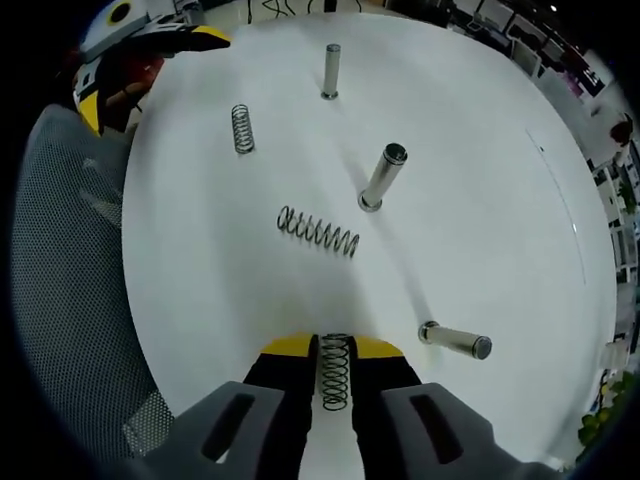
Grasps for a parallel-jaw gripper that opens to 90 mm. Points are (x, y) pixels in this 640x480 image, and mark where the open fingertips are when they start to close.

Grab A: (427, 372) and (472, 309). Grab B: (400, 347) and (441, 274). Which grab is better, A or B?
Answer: A

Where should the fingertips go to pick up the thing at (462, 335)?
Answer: [[417, 367], [475, 307]]

